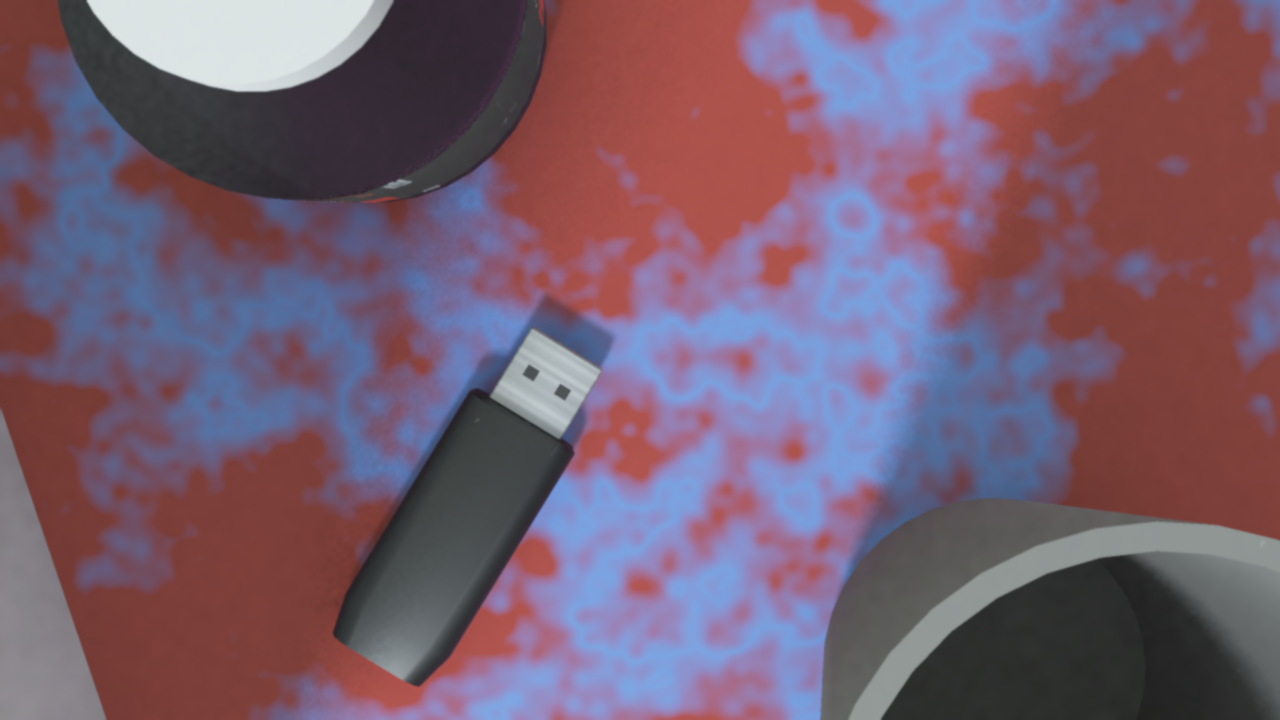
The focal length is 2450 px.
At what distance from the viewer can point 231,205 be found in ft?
1.17

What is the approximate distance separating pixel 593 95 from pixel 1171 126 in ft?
0.28

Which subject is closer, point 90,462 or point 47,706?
point 47,706

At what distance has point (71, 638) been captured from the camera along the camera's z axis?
0.36 meters

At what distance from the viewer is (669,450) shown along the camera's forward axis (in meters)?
0.36

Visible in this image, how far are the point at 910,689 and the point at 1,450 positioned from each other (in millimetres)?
136

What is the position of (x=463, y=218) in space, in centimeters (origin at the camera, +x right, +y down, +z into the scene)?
(-2.6, -2.1, 35.7)

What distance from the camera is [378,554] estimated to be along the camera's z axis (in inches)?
13.83

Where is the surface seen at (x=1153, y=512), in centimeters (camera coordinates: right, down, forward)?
(7.6, 2.2, 36.1)

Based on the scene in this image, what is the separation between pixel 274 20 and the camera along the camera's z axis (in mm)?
222

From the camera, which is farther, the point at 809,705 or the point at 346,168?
the point at 809,705

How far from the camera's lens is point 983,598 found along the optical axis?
24.8cm

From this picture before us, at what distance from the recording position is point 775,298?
0.36 m

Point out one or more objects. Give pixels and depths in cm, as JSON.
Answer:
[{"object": "USB stick", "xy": [466, 512], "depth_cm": 35.0}]

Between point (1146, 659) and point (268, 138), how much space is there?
168 millimetres

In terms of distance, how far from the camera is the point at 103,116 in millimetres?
356

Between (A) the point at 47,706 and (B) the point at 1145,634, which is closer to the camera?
(A) the point at 47,706

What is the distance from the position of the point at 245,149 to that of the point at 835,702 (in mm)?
90
